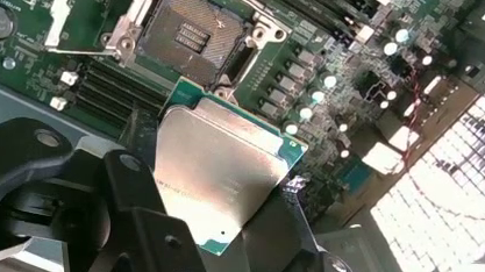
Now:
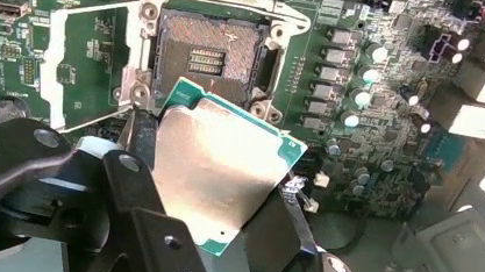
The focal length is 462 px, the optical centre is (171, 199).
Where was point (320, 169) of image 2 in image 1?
hidden
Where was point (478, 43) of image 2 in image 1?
[401, 99]
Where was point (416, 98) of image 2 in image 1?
[345, 127]
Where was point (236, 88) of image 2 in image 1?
[209, 70]
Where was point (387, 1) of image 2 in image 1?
[349, 40]
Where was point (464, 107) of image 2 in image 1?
[378, 144]
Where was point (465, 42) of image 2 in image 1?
[393, 94]
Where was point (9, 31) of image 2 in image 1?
out of view
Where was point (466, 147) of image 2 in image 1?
[369, 178]
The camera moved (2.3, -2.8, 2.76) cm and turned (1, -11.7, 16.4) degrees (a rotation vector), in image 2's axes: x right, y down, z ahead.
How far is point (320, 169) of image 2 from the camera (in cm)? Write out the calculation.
Same point in image 1: hidden, so can't triangulate
Estimated depth ≈ 28.1 cm
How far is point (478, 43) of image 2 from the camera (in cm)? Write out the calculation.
Same point in image 1: (401, 99)
Lens distortion: small
Without the rotation = (401, 99) rotated by (-1, 11.7, -16.4) degrees = (487, 12)
Disparity in y = 12 - 43 = -31 px
Pixels from centre = 12 - 199 = -187 px
Depth = (focal length * move down - pixels from centre * move ahead) / disparity = (462 * (-2.8) - (-187) * 2.76) / (-31) = (-1293.6 - (-516.12)) / (-31) = -777.48 / (-31) = 25.1 cm
